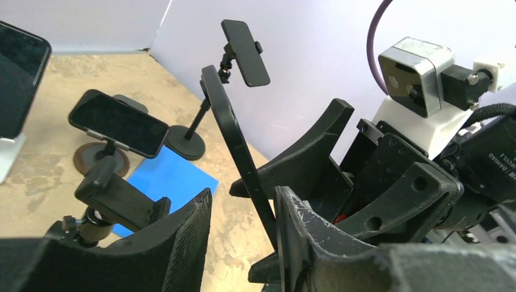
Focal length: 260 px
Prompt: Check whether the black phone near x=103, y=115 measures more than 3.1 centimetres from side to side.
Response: yep

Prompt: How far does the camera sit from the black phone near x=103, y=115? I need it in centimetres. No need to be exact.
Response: about 44 centimetres

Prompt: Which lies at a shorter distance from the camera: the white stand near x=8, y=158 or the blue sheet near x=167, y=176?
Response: the white stand

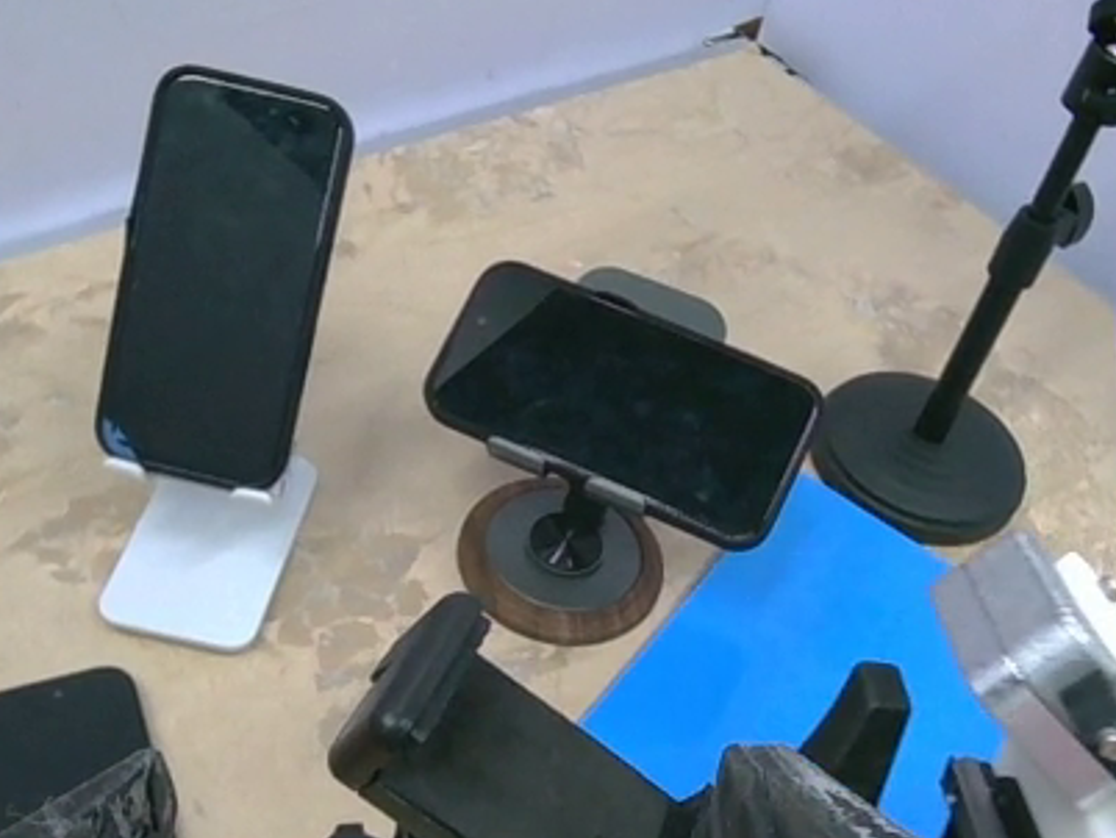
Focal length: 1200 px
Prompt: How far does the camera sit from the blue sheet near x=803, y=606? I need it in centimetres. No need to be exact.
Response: about 54 centimetres

